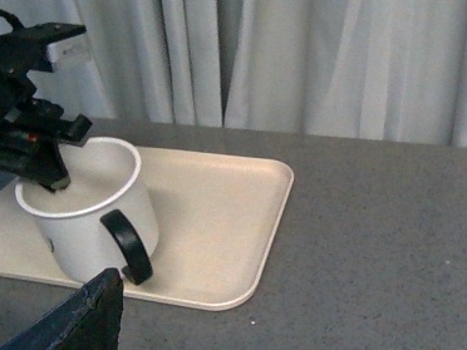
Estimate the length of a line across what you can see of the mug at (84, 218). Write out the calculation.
Physical size ~ 8.6 cm
Edge pixels: (40, 230), (149, 201)
Size in the image = sqrt((149 - 40)**2 + (230 - 201)**2) = 113 px
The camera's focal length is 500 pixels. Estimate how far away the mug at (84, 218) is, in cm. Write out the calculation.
Depth = focal length * physical size / size in the image = 500 * 8.6 / 113 = 38.1 cm
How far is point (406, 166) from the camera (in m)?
0.597
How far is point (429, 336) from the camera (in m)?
0.382
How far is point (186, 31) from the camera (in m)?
0.622
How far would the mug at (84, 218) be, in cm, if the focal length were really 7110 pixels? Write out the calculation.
Depth = focal length * physical size / size in the image = 7110 * 8.6 / 113 = 541.1 cm
